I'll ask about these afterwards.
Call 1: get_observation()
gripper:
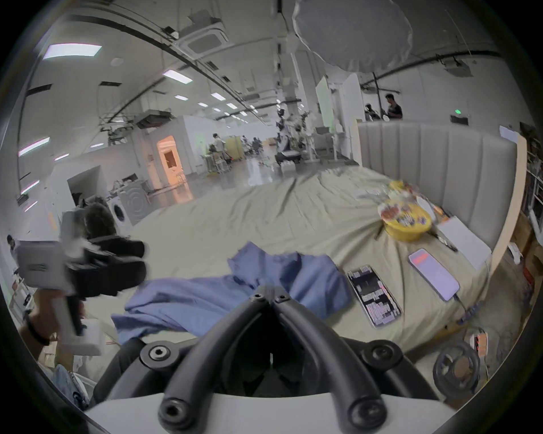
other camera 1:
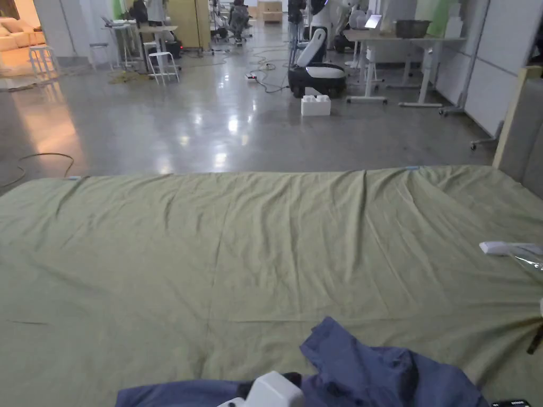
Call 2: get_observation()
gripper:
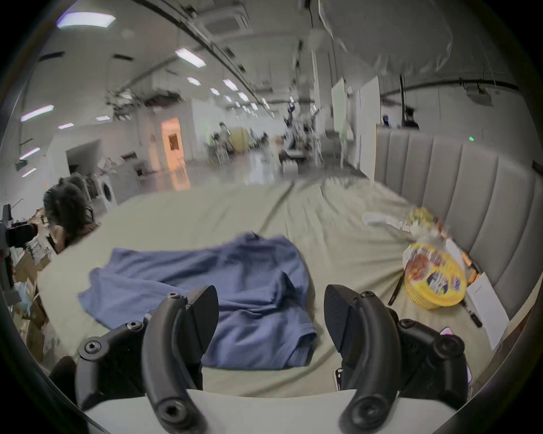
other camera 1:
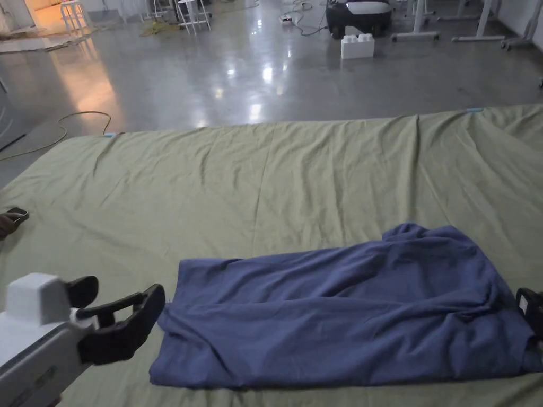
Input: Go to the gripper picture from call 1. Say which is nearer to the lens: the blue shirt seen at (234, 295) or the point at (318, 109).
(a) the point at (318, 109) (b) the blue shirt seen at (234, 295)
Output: (b) the blue shirt seen at (234, 295)
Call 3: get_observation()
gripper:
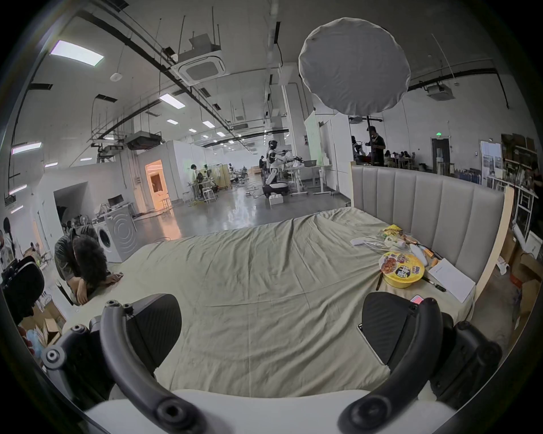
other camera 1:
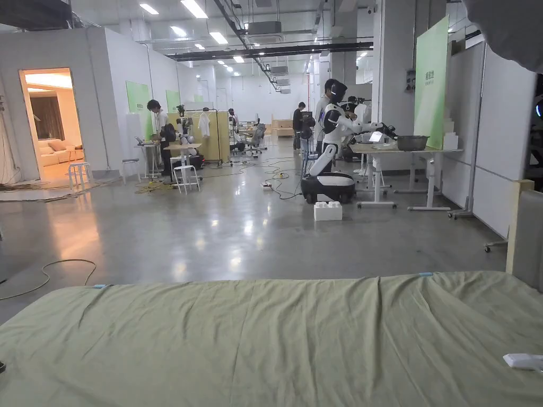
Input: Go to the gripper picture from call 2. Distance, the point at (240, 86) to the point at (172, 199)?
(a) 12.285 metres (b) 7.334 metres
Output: (b) 7.334 metres
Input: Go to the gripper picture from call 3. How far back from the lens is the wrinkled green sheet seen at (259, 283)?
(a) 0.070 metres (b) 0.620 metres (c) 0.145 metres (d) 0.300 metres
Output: (b) 0.620 metres
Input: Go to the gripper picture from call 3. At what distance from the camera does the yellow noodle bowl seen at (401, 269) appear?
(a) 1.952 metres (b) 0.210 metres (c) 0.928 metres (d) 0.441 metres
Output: (d) 0.441 metres
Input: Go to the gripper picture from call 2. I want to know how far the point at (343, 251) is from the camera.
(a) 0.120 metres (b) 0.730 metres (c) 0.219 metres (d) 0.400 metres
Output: (d) 0.400 metres
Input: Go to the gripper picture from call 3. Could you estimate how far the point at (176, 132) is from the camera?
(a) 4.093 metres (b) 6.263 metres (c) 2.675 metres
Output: (b) 6.263 metres
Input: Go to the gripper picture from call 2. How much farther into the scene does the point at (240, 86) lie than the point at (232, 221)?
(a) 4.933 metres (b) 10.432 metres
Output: (a) 4.933 metres
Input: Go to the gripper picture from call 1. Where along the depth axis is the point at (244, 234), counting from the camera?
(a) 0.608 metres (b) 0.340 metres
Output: (a) 0.608 metres
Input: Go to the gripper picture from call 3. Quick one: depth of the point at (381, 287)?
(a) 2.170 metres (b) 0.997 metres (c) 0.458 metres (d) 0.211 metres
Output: (c) 0.458 metres
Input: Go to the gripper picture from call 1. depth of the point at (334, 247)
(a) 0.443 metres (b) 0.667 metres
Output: (a) 0.443 metres
